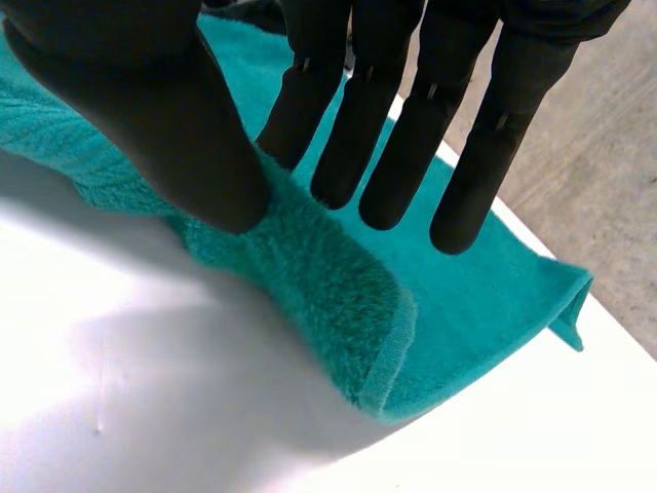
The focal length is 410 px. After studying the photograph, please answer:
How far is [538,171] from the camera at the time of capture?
0.61 meters

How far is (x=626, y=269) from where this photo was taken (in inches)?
20.99

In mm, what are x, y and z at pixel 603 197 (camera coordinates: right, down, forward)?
(384, -63, 553)

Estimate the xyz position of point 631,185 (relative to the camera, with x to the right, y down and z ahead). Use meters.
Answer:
(0.407, -0.077, 0.530)

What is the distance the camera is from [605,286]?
549mm

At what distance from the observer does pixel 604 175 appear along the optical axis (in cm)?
55.2

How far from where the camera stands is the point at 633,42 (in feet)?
1.73

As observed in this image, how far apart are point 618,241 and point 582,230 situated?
0.147ft

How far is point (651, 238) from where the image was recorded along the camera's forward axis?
1.694ft

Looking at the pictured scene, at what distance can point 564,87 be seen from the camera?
1.926 ft

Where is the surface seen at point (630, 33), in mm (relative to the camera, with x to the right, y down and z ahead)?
(404, -277, 530)

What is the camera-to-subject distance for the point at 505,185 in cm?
64.4

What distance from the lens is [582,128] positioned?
0.57 metres
